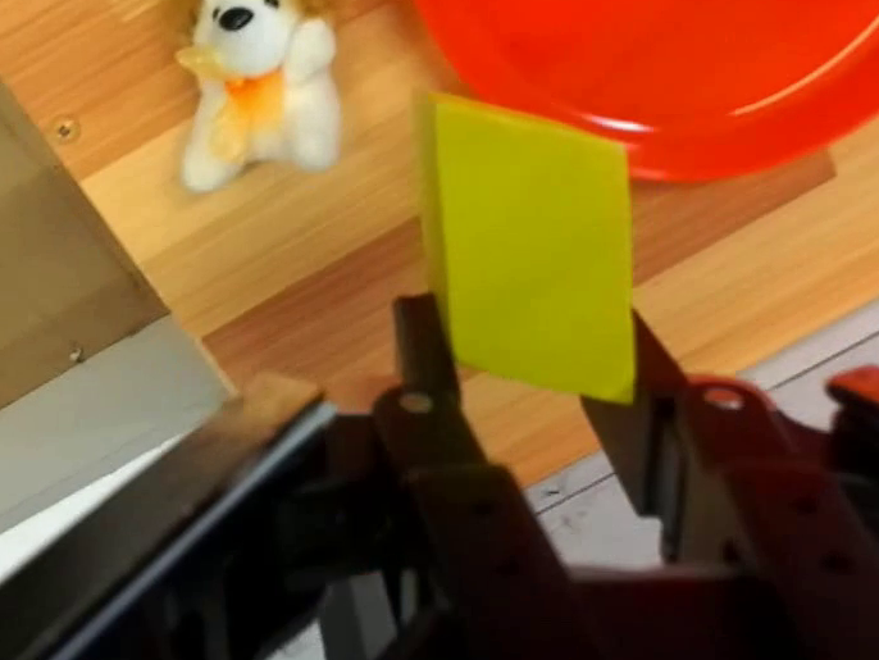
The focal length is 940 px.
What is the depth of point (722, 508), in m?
0.105
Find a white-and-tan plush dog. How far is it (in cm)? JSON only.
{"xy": [259, 71], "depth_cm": 22.6}
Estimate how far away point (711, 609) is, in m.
0.093
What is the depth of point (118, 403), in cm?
35.2
